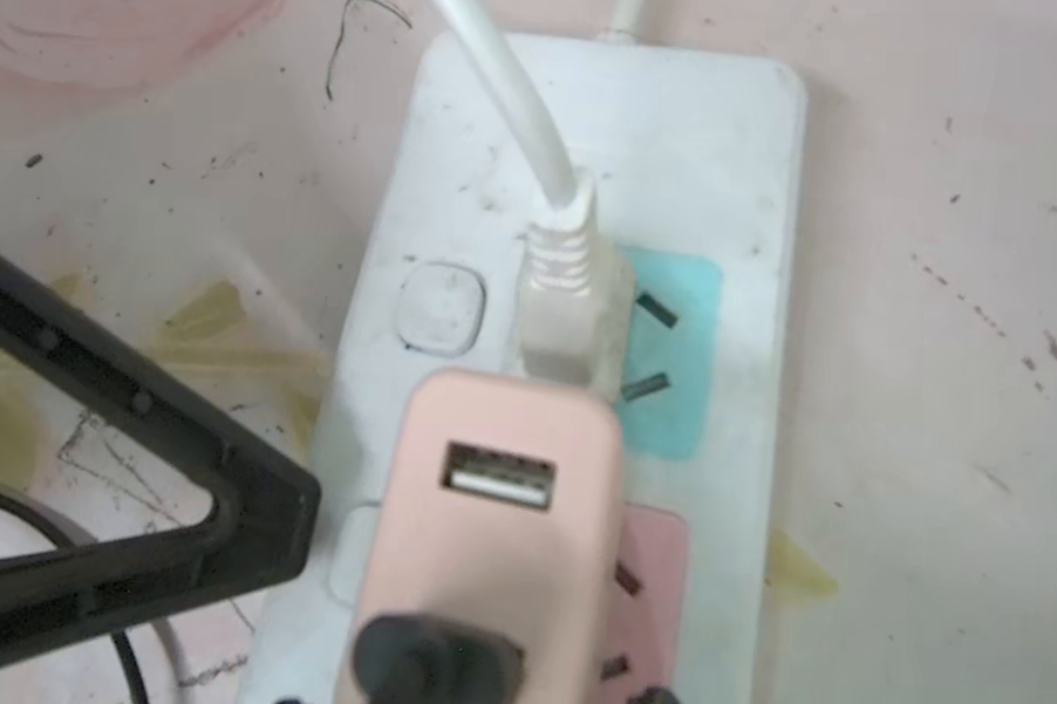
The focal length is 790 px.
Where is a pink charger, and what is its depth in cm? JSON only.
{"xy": [500, 513], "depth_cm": 8.8}
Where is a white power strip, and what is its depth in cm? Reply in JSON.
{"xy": [680, 128], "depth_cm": 15.2}
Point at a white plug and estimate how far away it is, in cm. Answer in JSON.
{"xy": [579, 279], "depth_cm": 11.6}
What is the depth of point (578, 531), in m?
0.09
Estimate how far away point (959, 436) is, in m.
0.15
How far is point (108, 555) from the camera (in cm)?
11.2
